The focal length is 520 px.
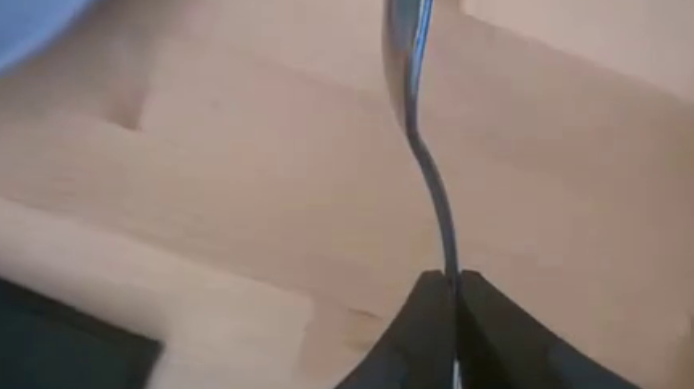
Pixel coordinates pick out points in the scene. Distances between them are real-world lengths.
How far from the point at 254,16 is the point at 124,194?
10.0cm

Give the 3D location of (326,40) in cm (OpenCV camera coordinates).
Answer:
(-0.8, -6.8, 23.6)

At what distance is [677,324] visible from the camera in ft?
0.773

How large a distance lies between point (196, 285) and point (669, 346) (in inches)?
9.13

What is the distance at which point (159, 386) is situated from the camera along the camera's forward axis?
25.6 cm

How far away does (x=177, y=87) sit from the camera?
0.242 m

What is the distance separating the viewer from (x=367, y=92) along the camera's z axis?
0.236 metres

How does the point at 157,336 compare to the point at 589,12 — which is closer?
the point at 589,12

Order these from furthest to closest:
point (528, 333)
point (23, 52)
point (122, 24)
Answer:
point (122, 24), point (23, 52), point (528, 333)

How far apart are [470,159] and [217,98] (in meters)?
0.118

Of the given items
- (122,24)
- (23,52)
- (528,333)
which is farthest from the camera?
(122,24)

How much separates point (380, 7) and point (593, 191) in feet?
0.426

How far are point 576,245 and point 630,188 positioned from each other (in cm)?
3.8

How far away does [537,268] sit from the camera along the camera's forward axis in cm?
23.8

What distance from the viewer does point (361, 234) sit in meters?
0.243

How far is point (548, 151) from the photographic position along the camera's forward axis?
23.3 centimetres

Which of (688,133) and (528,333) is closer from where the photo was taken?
(528,333)

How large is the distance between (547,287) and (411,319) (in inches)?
7.31

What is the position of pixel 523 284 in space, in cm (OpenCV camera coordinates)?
(8.5, 4.3, 23.9)

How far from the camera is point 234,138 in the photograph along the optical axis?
242 millimetres

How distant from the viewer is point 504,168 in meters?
0.235

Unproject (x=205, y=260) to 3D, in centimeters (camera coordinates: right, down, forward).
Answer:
(-6.4, 3.1, 24.9)

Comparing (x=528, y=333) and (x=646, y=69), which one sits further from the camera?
(x=646, y=69)
